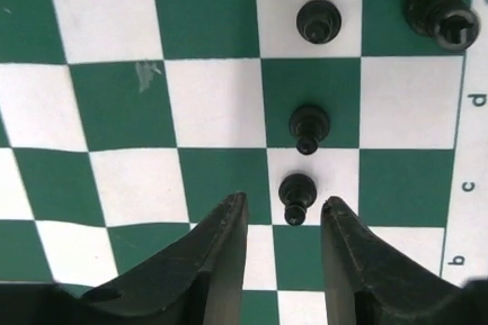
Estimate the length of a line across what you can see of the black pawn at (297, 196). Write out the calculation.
True span ≈ 1.9 cm
Edge pixels: (292, 174), (304, 220)
Apparent span = √((304 - 292)² + (220 - 174)²) = 48 px
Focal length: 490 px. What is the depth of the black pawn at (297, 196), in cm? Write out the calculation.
Depth = focal length × true span / apparent span = 490 × 1.9 / 48 = 19.4 cm
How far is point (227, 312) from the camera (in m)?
0.104
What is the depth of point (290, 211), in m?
0.199
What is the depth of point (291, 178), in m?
0.201
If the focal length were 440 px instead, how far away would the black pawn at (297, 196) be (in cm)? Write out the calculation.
Depth = focal length × true span / apparent span = 440 × 1.9 / 48 = 17.4 cm
